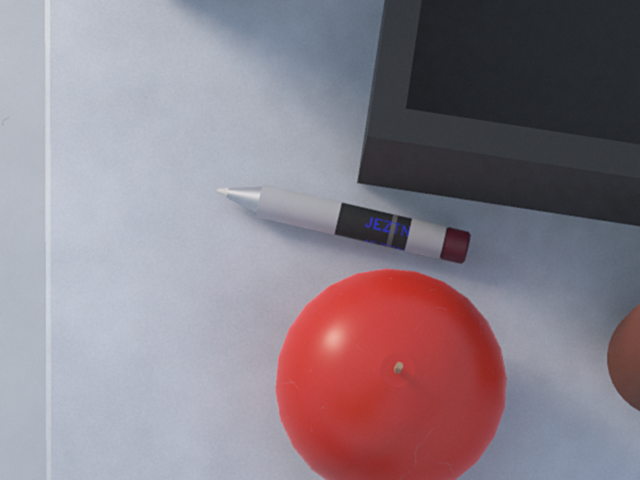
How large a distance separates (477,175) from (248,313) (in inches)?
4.03

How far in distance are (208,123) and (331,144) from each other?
4.7 centimetres

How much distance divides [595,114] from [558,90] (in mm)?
17

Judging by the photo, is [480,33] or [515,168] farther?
[480,33]

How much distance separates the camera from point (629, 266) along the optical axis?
33.33 inches

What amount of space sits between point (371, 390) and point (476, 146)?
0.093 meters

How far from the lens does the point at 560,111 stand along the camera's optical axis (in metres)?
0.854

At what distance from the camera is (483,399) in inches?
30.38

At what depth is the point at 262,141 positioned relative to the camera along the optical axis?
852 mm

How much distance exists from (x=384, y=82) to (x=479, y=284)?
0.103m

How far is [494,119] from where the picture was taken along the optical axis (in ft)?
2.798

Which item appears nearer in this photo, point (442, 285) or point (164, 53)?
point (442, 285)

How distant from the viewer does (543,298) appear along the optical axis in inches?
33.20

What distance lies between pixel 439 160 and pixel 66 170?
0.485ft

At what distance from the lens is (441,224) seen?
84.8cm

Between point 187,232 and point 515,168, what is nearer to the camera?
point 515,168

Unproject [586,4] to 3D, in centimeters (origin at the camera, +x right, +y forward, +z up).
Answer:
(10.2, 86.3, 9.1)

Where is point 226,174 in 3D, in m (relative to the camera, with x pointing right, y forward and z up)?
(-0.035, 0.849, 0.025)

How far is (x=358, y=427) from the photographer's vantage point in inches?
29.98

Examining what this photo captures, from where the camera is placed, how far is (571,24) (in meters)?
0.861

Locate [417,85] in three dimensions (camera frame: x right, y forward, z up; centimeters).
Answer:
(3.7, 85.5, 5.9)
